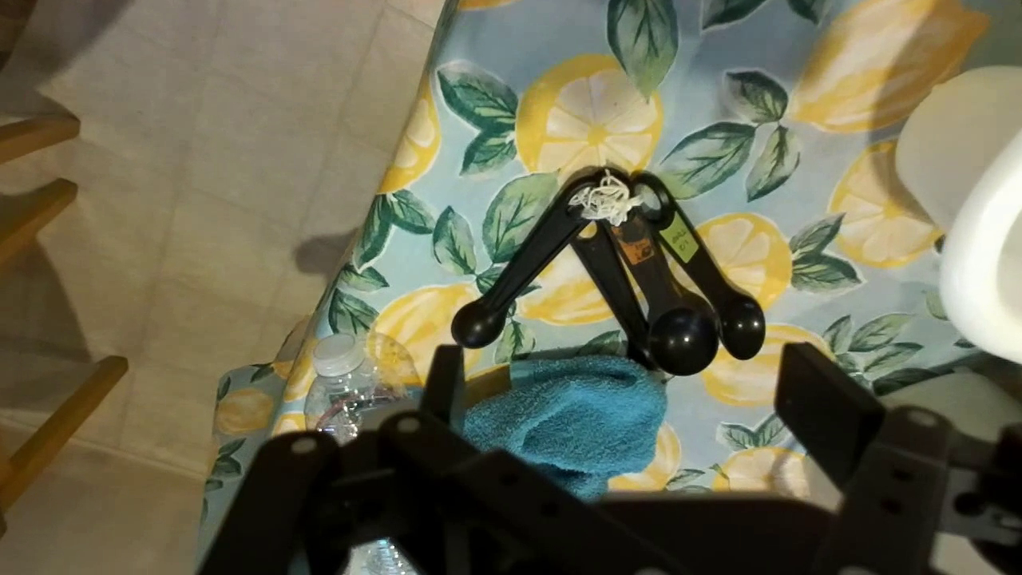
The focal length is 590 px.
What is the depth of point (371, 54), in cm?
99.7
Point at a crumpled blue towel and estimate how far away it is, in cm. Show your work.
Pixel: (578, 416)
Edge pixels: (511, 383), (655, 452)
Span in pixels = sqrt((655 - 511)^2 + (452 - 383)^2) = 160 px
Physical span ≈ 10.3 cm
Depth = focal length * physical span / span in pixels = 590 * 10.3 / 160 = 38.0 cm
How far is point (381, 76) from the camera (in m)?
1.017
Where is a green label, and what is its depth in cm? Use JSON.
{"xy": [679, 237], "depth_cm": 32.0}
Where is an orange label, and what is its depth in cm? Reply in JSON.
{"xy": [635, 249], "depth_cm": 32.4}
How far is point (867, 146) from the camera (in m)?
0.306
